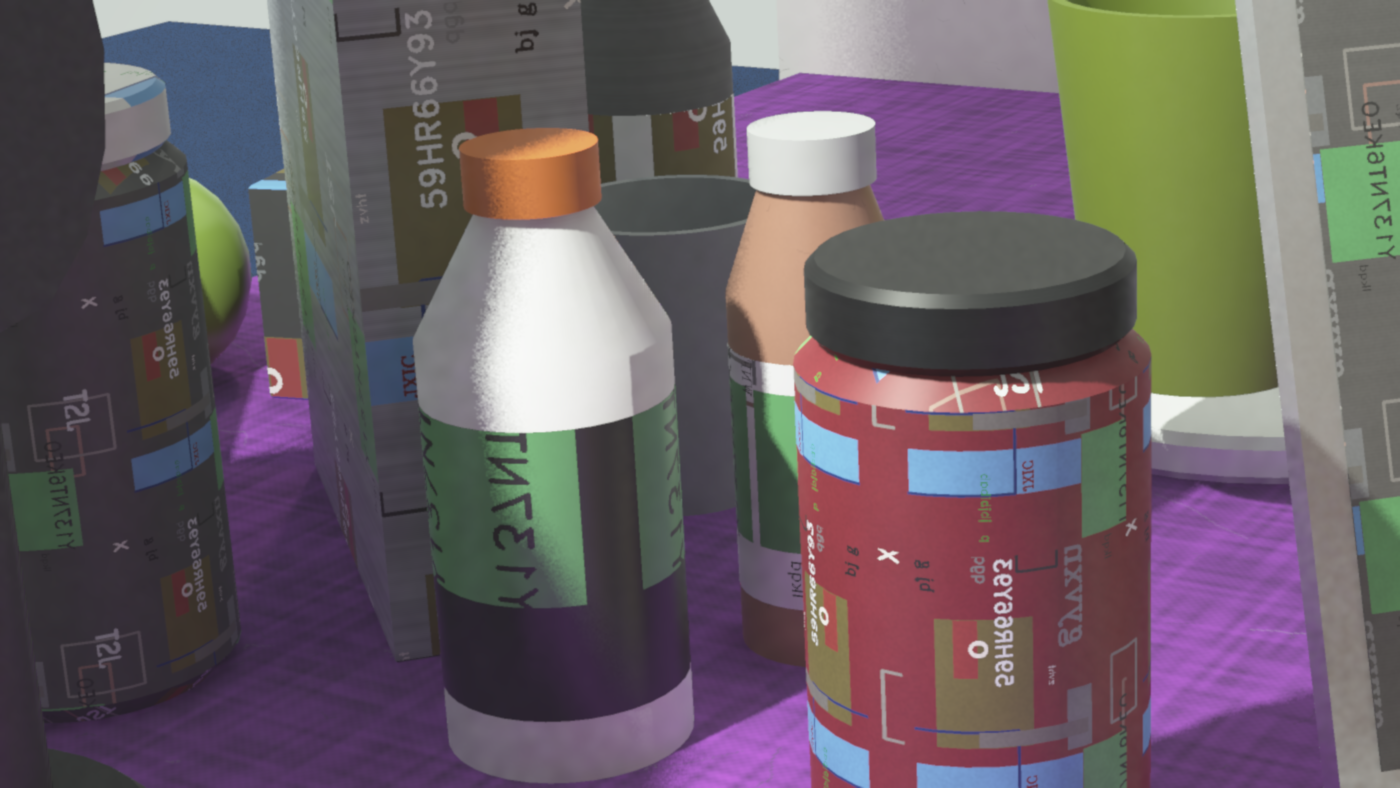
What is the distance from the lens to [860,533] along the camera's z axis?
1.565 feet

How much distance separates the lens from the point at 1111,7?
2.328 feet

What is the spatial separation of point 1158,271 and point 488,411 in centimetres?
19.8

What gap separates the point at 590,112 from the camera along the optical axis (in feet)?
2.63

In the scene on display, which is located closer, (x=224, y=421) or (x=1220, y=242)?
(x=1220, y=242)

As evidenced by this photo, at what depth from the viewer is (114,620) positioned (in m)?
0.62

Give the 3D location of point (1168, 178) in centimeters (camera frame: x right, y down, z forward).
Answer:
(11.7, -5.4, 66.1)

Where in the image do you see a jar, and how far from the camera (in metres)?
(975,505), 0.466 metres

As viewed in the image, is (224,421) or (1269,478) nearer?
(1269,478)

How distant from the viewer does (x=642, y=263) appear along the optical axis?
71.0 centimetres

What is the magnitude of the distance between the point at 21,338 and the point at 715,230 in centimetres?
19.5

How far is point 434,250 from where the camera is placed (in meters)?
0.63

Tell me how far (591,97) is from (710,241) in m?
0.11

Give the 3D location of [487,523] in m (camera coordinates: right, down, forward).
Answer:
(-0.046, 0.028, 0.572)

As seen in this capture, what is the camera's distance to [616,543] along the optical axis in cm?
57.5

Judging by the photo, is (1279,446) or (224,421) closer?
(1279,446)

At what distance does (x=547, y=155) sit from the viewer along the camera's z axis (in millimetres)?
560

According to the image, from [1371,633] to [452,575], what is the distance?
0.647ft
